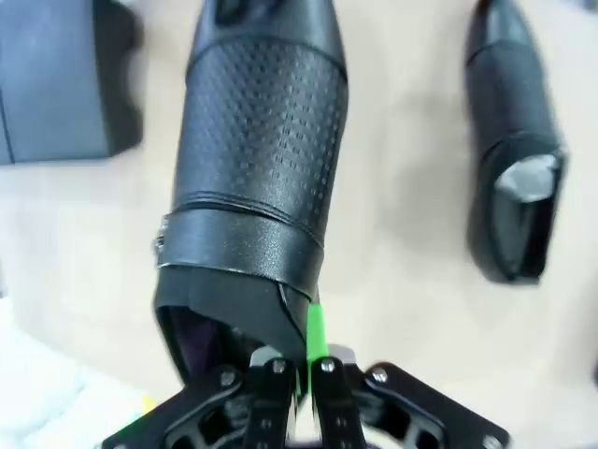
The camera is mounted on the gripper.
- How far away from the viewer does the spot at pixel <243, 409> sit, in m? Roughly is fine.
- Looks like 0.09 m.
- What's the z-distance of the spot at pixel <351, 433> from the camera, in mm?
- The spot at pixel <351, 433> sits about 75 mm away.
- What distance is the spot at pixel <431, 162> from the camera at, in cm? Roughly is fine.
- Its depth is about 30 cm.
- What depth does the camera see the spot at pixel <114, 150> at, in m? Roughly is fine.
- Somewhere near 0.32 m.
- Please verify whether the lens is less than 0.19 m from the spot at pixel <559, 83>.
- no
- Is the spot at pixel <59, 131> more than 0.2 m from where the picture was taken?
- yes
